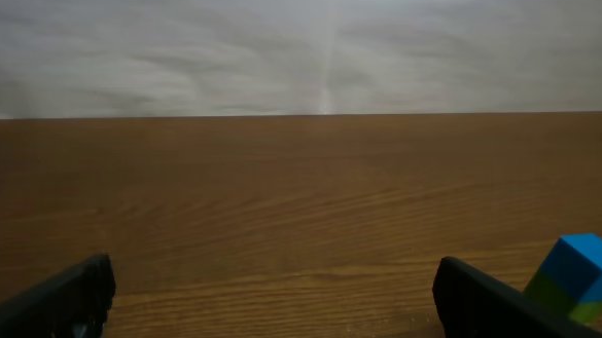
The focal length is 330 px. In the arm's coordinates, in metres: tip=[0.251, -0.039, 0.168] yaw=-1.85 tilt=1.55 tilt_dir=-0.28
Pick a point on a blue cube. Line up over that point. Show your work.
Blue cube: at (573, 264)
Going straight down, the gripper lands: below the image
Offset right in the image ≈ 0.167 m
Offset up in the image ≈ 0.075 m
Image right, in the arm's axes = (cos(yaw), sin(yaw)) = (cos(-1.85), sin(-1.85)) = (-0.276, -0.961)
Image up, in the arm's axes = (-sin(yaw), cos(yaw)) = (0.961, -0.276)
Move = offset right × image right + offset up × image up = 0.167 × (-0.276, -0.961) + 0.075 × (0.961, -0.276) = (0.026, -0.181) m
Goal = tip + move = (0.251, -0.039) + (0.026, -0.181) = (0.277, -0.220) m
Length of the move = √(0.026² + (-0.181)²) = 0.183 m
Lined up before moving (within 0.02 m)? 0.183 ≥ 0.02, so no
